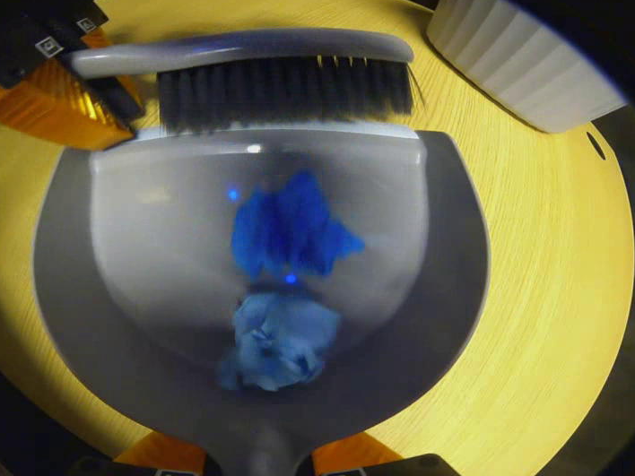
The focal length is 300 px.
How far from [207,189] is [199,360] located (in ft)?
0.344

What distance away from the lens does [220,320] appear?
0.135 metres

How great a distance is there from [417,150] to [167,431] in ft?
0.693

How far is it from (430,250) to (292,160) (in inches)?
3.73

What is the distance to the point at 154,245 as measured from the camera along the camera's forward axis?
5.30 inches

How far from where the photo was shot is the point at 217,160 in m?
0.146

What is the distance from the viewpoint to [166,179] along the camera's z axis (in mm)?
140

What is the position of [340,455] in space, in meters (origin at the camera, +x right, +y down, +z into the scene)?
(0.014, 0.084, 0.073)

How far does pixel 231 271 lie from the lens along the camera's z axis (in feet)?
0.460

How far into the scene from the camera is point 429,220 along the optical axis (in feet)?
0.532

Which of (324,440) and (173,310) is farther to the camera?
(173,310)

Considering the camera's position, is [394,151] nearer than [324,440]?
No

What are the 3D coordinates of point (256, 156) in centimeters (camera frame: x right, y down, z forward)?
(-3.1, -5.1, 15.0)

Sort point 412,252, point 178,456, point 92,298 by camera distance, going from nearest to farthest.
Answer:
point 178,456 < point 92,298 < point 412,252

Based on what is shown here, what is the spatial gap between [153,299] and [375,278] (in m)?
0.120

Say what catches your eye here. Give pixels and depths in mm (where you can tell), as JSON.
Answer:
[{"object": "bin", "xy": [520, 44]}, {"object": "broom", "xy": [250, 48]}, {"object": "grey dustpan", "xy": [125, 240], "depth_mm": 132}]

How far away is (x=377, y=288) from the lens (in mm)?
153

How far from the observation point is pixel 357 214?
0.157 m
